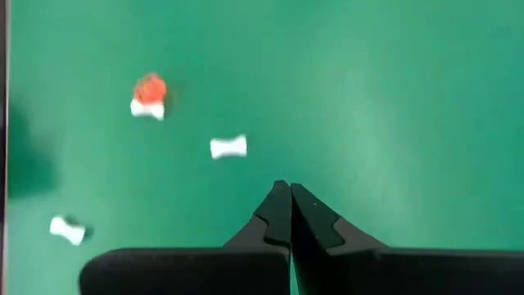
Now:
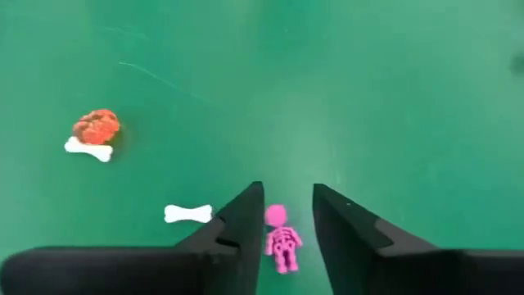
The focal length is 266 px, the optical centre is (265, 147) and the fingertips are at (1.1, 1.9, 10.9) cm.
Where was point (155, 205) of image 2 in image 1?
[204, 145]
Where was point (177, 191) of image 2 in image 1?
[218, 132]
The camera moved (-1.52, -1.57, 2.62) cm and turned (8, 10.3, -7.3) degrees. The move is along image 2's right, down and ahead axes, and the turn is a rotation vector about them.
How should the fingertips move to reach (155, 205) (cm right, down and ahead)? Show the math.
Match in image 1: (204, 145)
Lens distortion: small
Corrected for the turn = (204, 145) rotated by (-8, -10.3, 7.3) degrees = (149, 172)
Disparity in y = 172 - 205 = -33 px
Pixels from centre = 172 - 147 = 25 px
Depth = (focal length · move down - pixels from centre · move ahead) / disparity = (266 · (-1.57) - 25 · 2.62) / (-33) = (-417.62 - 65.5) / (-33) = -483.12 / (-33) = 14.6 cm
Right of the camera = (x - centre x) · depth / focal length = (155 - 265) · 14.6 / 266 = -6.0 cm
Down from the camera = (y - centre y) · depth / focal length = (205 - 147) · 14.6 / 266 = 3.2 cm
Offset = (right, down, depth) - fingertips = (-6.0, 3.2, 14.6) - (1.1, 1.9, 10.9) = (-7.1, 1.3, 3.7) cm
If I closed now, would that point be between the fingertips? no
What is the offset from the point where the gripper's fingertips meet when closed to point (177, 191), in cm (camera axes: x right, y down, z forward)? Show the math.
Match in image 1: (218, 132)
Lens distortion: small
Corrected for the turn = (218, 132) rotated by (-8, -10.3, 7.3) degrees = (167, 160)
Disparity in y = 160 - 191 = -31 px
Pixels from centre = 160 - 147 = 13 px
Depth = (focal length · move down - pixels from centre · move ahead) / disparity = (266 · (-1.57) - 13 · 2.62) / (-31) = (-417.62 - 34.06) / (-31) = -451.68 / (-31) = 14.6 cm
Right of the camera = (x - centre x) · depth / focal length = (177 - 265) · 14.6 / 266 = -4.8 cm
Down from the camera = (y - centre y) · depth / focal length = (191 - 147) · 14.6 / 266 = 2.4 cm
Offset = (right, down, depth) - fingertips = (-4.8, 2.4, 14.6) - (1.1, 1.9, 10.9) = (-5.9, 0.5, 3.7) cm
If I closed now, would that point be between the fingertips? no
